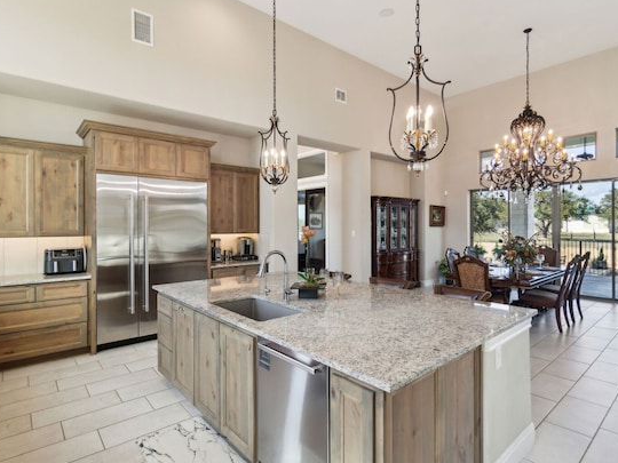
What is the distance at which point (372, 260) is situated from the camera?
24.0 feet

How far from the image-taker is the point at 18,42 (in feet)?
11.4

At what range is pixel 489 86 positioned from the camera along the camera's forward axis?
26.5ft

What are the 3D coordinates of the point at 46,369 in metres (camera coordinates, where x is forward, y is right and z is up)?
(3.66, -2.78, -1.47)

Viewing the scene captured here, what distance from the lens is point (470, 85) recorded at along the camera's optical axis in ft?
26.3

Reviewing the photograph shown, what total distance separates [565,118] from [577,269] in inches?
154

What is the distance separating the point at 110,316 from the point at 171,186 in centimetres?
175

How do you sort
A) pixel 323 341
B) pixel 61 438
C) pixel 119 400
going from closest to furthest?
pixel 323 341 → pixel 61 438 → pixel 119 400

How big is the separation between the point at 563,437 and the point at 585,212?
618cm

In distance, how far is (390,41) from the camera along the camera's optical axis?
6173mm

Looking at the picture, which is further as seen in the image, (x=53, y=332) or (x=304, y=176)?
(x=304, y=176)

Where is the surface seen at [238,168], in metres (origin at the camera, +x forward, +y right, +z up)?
(5.48, -1.12, 1.00)

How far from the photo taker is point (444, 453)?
1.66m

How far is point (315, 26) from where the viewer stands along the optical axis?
570 cm

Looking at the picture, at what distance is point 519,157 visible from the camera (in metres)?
5.06

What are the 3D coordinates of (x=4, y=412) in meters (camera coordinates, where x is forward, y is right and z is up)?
(2.81, -2.47, -1.47)

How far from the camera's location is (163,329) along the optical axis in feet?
10.4

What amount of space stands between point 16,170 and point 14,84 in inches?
36.0

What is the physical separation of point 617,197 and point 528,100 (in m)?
2.55

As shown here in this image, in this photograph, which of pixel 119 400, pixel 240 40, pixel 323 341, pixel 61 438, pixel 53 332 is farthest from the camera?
pixel 240 40

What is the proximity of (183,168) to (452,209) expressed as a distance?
6894mm

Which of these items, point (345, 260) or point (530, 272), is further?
point (345, 260)

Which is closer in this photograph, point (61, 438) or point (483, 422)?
point (483, 422)
